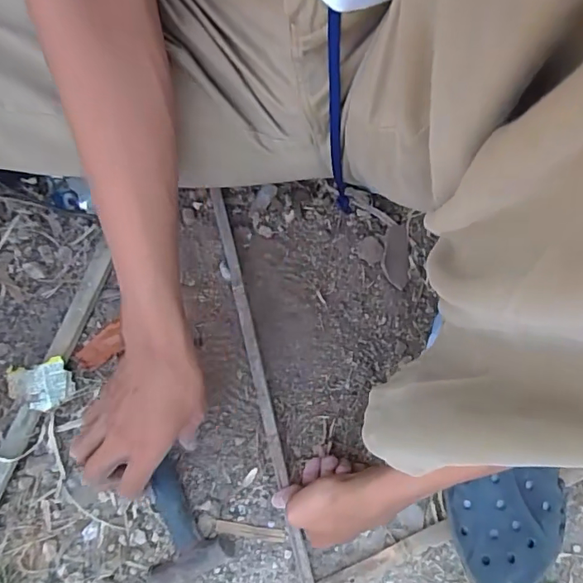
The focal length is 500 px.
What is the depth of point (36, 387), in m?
0.54
